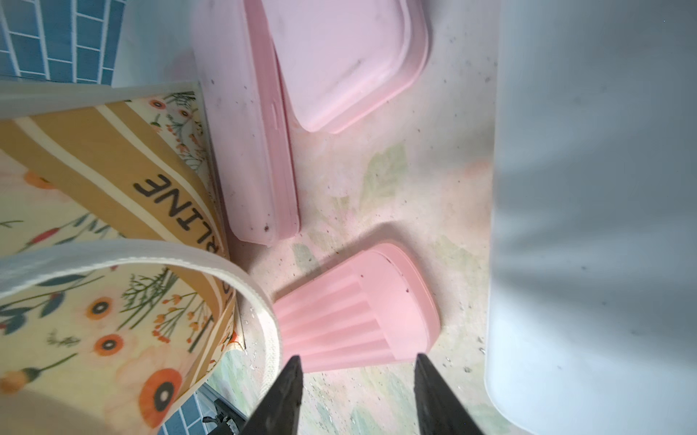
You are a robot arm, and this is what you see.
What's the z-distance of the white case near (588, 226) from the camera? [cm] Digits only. 8.5
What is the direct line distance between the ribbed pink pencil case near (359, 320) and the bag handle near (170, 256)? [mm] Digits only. 128
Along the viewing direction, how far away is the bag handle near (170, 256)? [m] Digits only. 0.141
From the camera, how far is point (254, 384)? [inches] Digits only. 15.8
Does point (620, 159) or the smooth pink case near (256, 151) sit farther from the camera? smooth pink case near (256, 151)
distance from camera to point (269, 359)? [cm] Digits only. 18.2
